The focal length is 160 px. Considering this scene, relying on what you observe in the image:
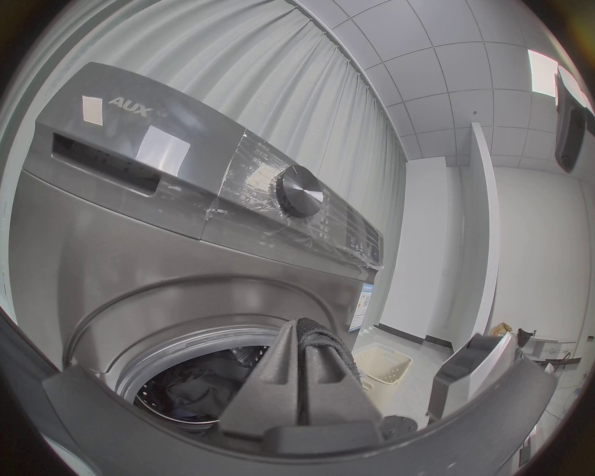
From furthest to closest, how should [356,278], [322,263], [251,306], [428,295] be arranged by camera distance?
[428,295] > [356,278] > [322,263] > [251,306]

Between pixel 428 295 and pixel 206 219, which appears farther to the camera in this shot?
pixel 428 295

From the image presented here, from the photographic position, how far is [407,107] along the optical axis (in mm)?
1448

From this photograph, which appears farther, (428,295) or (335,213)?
(428,295)

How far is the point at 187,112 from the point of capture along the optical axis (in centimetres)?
10.0

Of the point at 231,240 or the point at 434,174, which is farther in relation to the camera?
the point at 434,174

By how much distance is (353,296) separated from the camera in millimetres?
292

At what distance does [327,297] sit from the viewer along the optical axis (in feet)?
0.786

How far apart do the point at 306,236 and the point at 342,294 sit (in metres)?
0.144

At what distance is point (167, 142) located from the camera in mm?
91

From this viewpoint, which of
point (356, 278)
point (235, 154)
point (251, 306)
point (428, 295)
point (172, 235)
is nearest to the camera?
point (172, 235)

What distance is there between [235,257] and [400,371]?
100.6cm

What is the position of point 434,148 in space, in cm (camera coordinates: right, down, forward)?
(220.3, -142.7, 186.3)

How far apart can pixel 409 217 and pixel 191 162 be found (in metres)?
2.792

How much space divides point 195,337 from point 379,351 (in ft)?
3.404

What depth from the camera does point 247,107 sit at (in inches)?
22.52

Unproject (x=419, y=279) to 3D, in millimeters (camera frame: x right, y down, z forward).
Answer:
(1738, 606, 1909)

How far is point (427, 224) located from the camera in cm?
198.2

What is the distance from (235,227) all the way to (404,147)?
3060mm

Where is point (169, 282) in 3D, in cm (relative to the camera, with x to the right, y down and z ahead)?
(-10.7, 3.8, 11.0)

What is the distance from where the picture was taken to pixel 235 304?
0.156 meters

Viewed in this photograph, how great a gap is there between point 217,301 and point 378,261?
0.323 meters

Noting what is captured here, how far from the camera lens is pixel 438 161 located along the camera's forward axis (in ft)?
6.465
